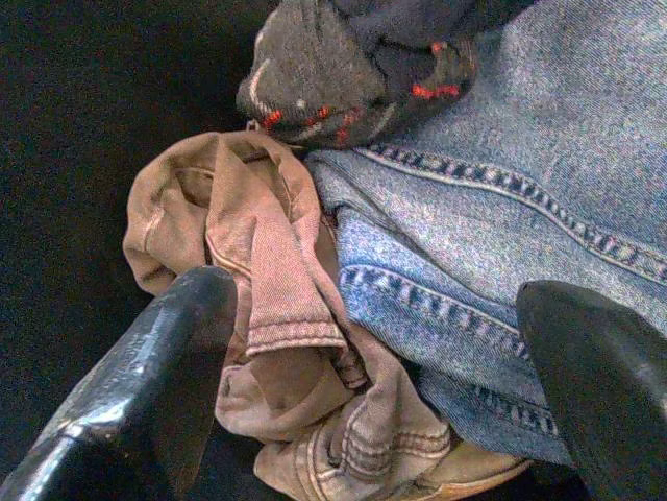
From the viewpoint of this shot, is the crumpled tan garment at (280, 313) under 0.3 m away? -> yes
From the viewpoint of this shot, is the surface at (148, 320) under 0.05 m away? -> no
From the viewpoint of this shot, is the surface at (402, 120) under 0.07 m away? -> no
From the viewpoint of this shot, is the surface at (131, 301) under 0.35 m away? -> yes
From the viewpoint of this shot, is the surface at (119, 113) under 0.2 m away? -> yes
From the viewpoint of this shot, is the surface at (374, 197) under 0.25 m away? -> yes
